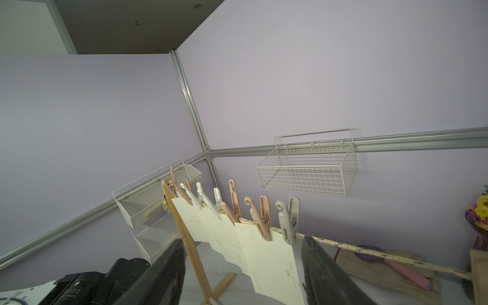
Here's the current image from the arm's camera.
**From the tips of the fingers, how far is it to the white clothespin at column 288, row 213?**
I estimate 9.7cm.

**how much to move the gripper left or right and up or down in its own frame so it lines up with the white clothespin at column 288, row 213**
Move the gripper 4.9cm right and 4.7cm down.

